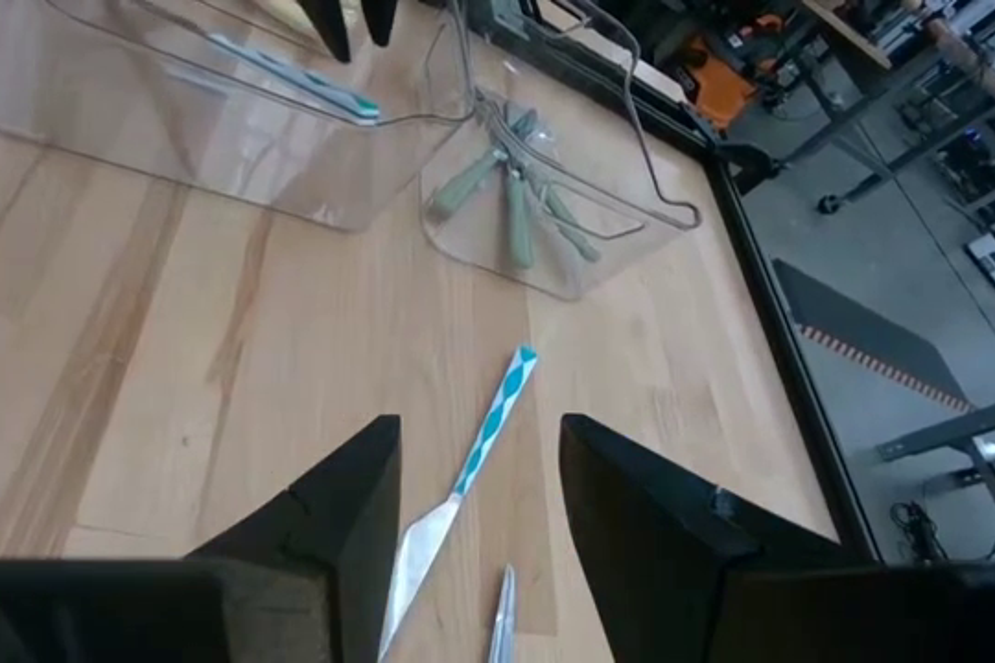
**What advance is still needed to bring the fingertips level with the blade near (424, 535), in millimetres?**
143 mm.

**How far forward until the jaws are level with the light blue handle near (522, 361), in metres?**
0.255 m.

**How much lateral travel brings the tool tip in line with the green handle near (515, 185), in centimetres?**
Right by 6.5 cm.

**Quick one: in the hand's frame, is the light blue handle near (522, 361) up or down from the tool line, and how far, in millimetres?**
Down by 94 mm.

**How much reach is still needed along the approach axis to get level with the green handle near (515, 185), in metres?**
0.400 m.

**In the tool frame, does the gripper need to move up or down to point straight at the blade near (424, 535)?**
Down.

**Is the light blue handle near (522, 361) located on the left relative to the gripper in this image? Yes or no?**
No.

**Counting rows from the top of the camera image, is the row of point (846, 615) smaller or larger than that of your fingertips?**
Larger.

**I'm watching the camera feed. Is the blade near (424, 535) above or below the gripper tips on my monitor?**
Below.

